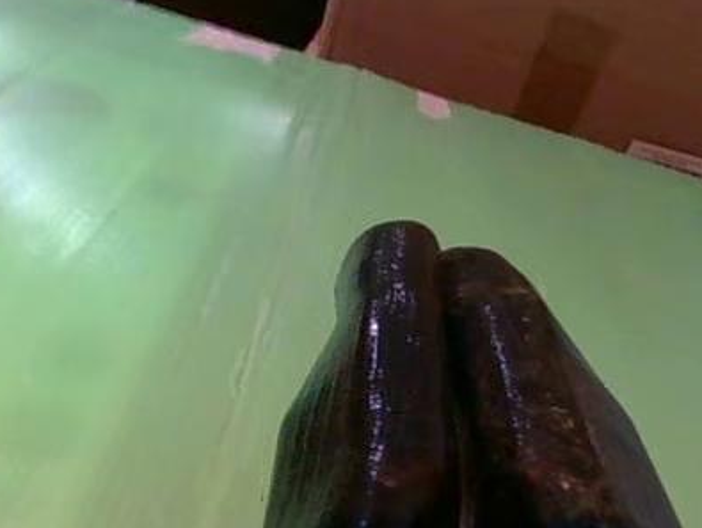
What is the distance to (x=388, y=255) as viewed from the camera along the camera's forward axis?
0.085 m

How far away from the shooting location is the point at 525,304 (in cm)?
7.3

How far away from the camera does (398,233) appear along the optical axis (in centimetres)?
9.3

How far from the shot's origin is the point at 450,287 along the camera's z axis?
0.258 feet

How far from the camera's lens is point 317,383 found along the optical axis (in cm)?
6.9
